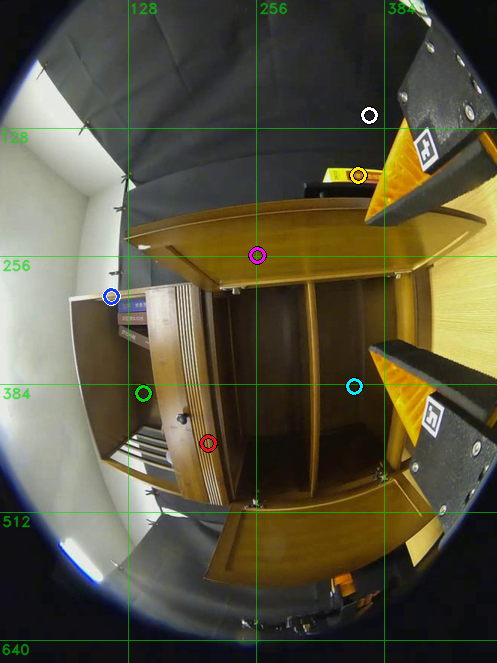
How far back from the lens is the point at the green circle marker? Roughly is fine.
It's about 98 centimetres away.
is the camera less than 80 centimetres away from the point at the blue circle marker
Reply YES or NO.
YES
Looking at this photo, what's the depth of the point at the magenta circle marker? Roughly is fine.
About 28 centimetres from the camera.
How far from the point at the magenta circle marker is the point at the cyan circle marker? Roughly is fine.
Estimated: 74 centimetres.
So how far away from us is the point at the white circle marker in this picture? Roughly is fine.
Somewhere near 58 centimetres.
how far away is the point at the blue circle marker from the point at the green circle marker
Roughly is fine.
Close to 57 centimetres.
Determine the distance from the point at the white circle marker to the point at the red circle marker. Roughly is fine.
I get 135 centimetres.
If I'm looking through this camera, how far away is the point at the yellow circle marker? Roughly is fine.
42 centimetres.
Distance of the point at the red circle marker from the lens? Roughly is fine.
Roughly 52 centimetres.
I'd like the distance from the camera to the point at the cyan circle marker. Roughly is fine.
Roughly 80 centimetres from the viewpoint.
